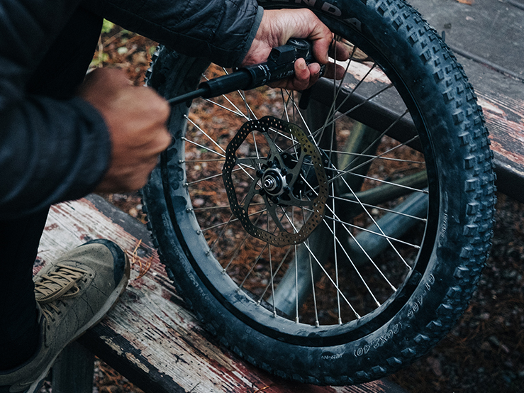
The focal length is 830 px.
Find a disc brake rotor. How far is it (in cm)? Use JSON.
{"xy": [277, 183], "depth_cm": 123.8}
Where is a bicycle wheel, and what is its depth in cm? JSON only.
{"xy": [327, 192], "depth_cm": 120.5}
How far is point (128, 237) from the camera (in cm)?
148.8
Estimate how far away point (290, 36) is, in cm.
116.0
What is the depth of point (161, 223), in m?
1.33
